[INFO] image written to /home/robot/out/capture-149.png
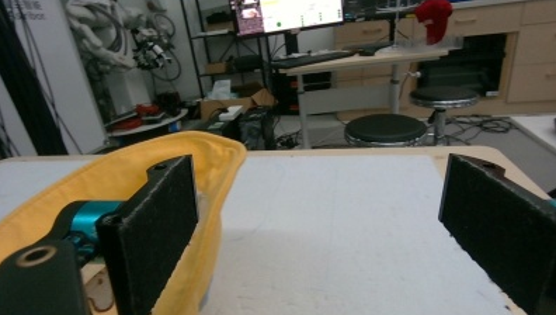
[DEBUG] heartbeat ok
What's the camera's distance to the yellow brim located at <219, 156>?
Around 20.7 cm
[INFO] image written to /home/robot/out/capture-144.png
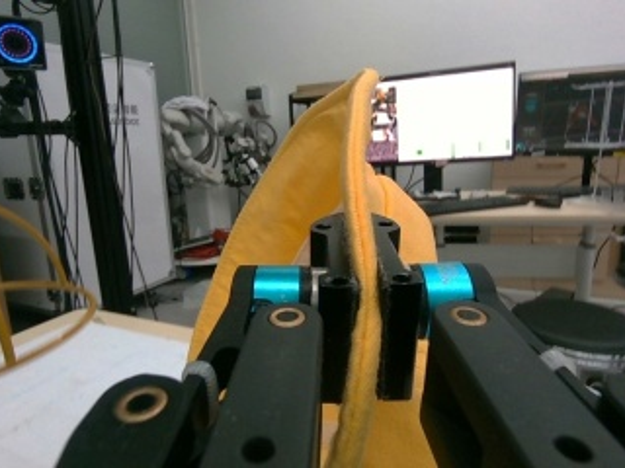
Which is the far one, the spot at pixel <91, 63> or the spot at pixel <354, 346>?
The spot at pixel <91, 63>
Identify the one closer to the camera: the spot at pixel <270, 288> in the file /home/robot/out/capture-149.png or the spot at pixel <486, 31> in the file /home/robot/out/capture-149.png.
The spot at pixel <270, 288> in the file /home/robot/out/capture-149.png
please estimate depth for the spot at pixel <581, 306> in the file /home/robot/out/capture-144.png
Around 122.0 cm
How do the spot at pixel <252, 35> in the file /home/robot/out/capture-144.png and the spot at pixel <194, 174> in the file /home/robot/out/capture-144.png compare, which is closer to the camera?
The spot at pixel <194, 174> in the file /home/robot/out/capture-144.png
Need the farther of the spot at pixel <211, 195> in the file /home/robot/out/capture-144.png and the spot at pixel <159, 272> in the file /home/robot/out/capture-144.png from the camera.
The spot at pixel <211, 195> in the file /home/robot/out/capture-144.png
